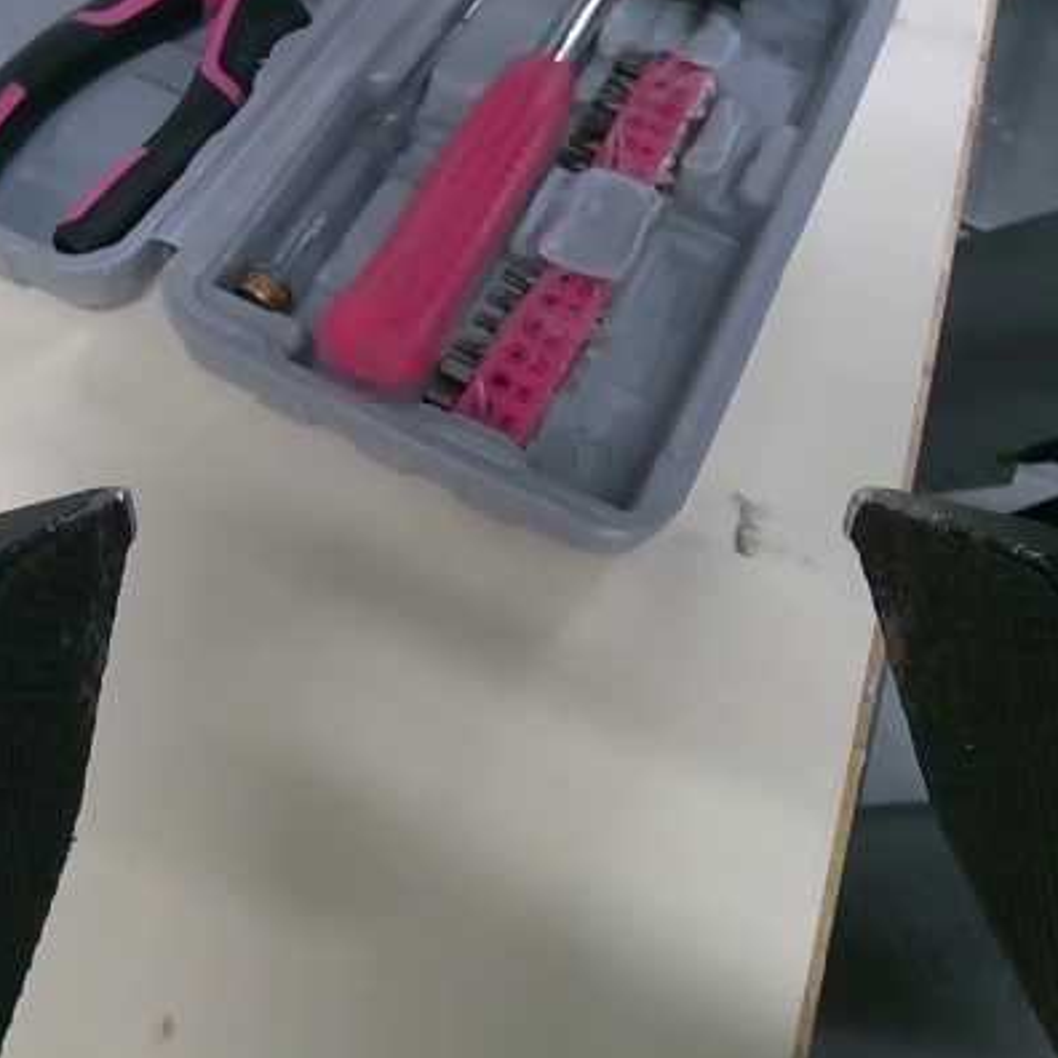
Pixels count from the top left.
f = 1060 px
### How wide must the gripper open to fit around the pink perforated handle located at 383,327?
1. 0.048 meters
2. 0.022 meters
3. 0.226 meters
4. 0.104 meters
2

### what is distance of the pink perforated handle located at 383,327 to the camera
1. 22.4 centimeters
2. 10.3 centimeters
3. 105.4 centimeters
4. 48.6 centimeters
1

